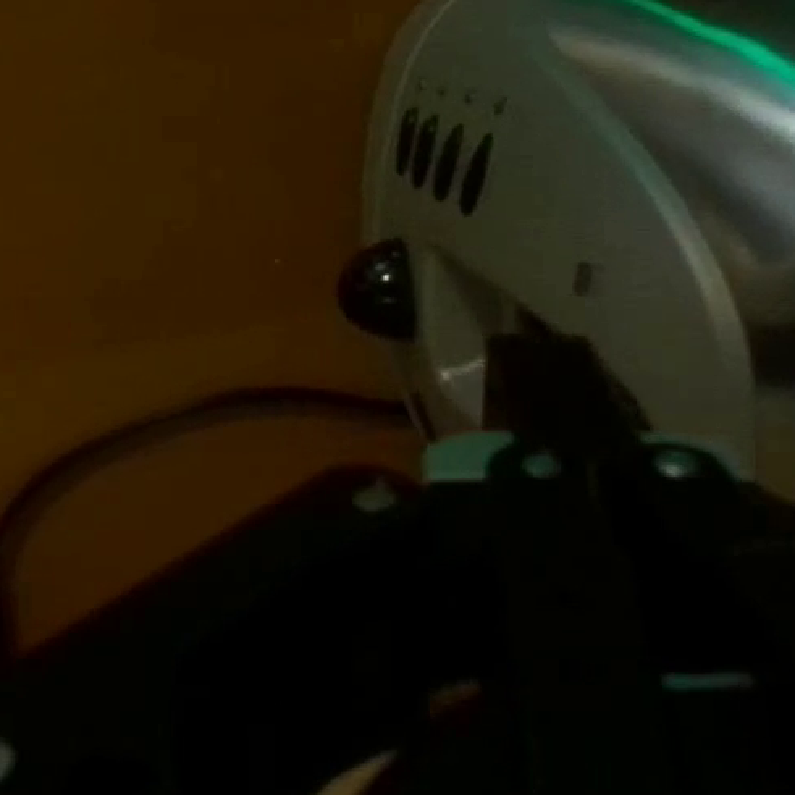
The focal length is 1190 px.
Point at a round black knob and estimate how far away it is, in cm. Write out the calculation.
Position in the image: (378, 290)
Edge pixels: (376, 243), (376, 335)
Apparent span = 335 - 243 = 92 px
Real span ≈ 2.2 cm
Depth = focal length · real span / apparent span = 1190 · 2.2 / 92 = 28.5 cm
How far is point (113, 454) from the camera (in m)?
0.361
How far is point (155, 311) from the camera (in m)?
0.350
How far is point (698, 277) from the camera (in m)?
0.186
